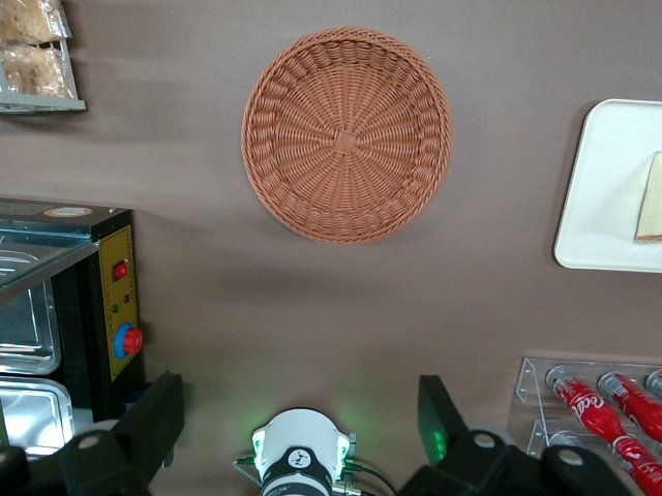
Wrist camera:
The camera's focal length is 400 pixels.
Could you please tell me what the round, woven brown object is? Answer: A wicker basket
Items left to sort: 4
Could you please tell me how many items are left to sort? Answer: 4 items
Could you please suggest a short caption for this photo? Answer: Robot workspace with food and drinks
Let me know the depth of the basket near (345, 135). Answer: roughly 595 millimetres
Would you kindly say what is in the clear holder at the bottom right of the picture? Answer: The clear holder at the bottom right contains red bottles.
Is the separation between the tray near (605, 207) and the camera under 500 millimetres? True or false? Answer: false
